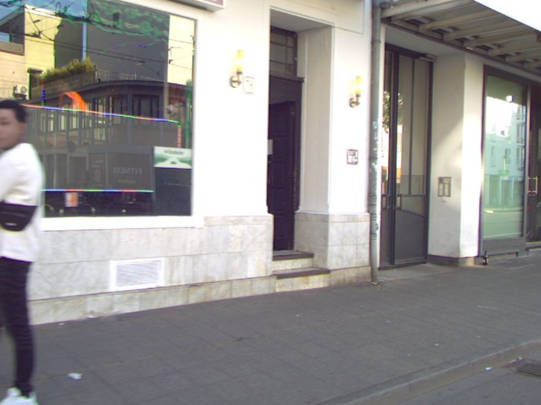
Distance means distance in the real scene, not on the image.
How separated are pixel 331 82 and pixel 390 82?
2437 mm

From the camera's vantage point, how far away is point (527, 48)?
11.4m

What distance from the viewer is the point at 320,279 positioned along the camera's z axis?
305 inches

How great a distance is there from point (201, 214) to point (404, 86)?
6.32 m

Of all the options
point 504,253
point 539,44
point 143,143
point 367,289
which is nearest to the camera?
point 143,143

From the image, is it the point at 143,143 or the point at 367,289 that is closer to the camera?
the point at 143,143

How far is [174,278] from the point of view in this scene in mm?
6122

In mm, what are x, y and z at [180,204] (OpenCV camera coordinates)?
(-974, 17, 6207)

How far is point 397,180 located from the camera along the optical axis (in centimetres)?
1007

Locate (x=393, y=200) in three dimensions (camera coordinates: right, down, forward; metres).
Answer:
(2.01, -0.05, 10.05)

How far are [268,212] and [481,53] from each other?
16.4 feet

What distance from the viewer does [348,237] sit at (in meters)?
8.19

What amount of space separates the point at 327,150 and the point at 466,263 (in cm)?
405

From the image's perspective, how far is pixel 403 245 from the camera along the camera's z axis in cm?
1113

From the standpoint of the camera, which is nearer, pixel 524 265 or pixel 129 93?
pixel 129 93

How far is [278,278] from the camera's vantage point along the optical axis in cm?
717

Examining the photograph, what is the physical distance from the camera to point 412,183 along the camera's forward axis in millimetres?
11015

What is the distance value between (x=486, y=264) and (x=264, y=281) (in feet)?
17.6

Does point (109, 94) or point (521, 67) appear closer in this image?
point (109, 94)

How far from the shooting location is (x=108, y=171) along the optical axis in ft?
18.2

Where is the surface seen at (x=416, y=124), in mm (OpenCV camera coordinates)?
(2646, -1386, 11121)

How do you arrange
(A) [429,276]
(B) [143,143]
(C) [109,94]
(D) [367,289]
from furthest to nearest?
(A) [429,276], (C) [109,94], (D) [367,289], (B) [143,143]

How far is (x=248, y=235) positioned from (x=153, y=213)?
134cm
